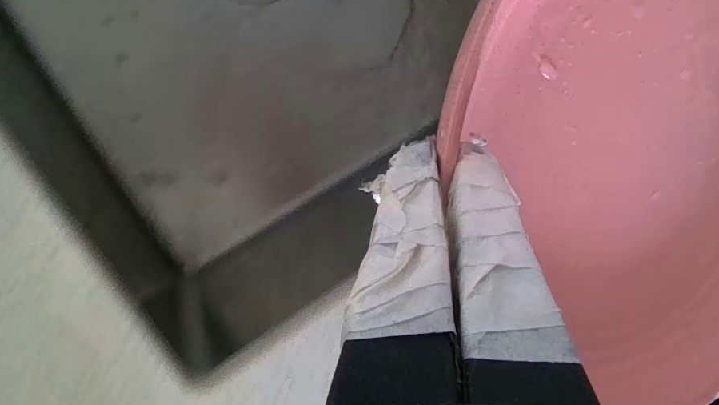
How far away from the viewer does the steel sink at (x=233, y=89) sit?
approx. 0.562 meters
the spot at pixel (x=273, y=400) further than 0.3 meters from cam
yes
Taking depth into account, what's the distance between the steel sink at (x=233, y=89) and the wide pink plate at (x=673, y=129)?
approx. 0.464 meters
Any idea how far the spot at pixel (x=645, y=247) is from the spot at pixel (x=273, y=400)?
approx. 0.290 meters
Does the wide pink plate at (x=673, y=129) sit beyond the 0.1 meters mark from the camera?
yes
